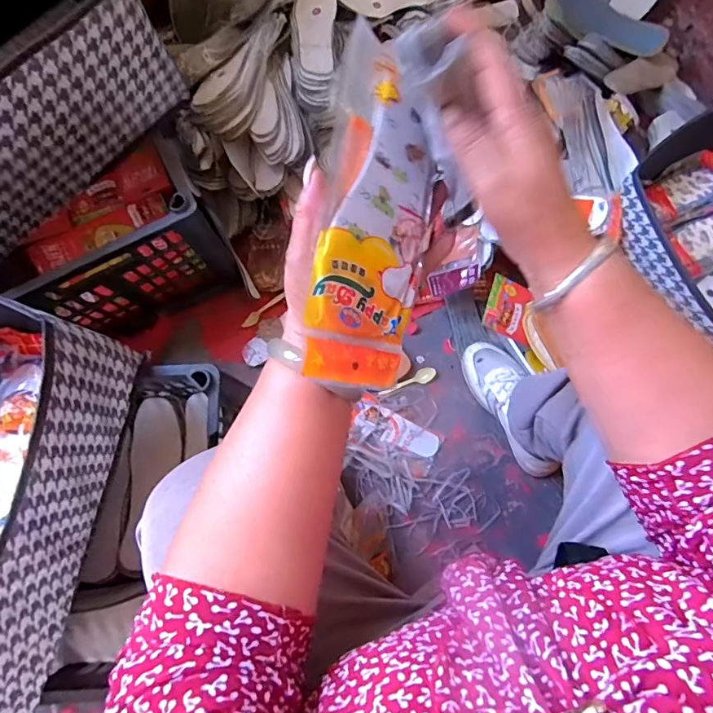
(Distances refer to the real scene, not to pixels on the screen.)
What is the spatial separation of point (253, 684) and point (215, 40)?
87.1 cm

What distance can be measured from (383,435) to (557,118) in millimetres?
603

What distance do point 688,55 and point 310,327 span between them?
3.691 ft

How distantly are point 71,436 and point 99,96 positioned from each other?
39.5 cm

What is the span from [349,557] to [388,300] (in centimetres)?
24.0

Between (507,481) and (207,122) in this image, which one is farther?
(507,481)

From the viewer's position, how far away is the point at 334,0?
760mm

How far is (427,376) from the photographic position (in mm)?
822

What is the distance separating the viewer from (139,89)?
22.64 inches

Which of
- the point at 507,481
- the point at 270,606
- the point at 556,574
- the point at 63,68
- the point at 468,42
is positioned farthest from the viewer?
the point at 507,481

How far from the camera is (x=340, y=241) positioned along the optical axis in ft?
0.905

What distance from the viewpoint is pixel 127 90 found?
56.2 cm

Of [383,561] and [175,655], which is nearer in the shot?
[175,655]

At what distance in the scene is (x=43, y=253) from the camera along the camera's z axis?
0.836 m

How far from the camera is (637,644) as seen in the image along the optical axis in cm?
22.3

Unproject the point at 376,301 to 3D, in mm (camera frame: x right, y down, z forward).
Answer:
(13, -36, 299)

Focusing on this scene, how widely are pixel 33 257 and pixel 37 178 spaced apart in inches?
13.40

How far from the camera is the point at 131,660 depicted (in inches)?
10.22

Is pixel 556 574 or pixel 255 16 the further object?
pixel 255 16

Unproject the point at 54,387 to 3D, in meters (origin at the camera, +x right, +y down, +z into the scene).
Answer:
(-0.250, 0.024, 0.394)

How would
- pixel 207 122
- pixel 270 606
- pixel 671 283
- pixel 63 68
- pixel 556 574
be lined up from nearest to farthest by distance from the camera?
pixel 270 606, pixel 556 574, pixel 63 68, pixel 671 283, pixel 207 122

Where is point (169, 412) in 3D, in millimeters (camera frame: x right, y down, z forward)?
(-262, 77, 665)

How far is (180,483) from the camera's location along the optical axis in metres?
0.356
